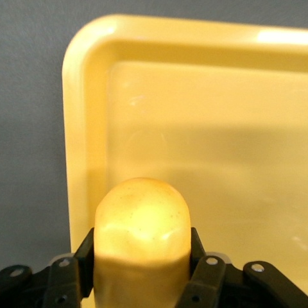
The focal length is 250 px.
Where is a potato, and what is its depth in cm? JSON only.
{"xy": [140, 222], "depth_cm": 12.6}
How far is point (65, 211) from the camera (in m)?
0.216
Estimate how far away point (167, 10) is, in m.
0.177
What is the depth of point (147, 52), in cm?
16.9
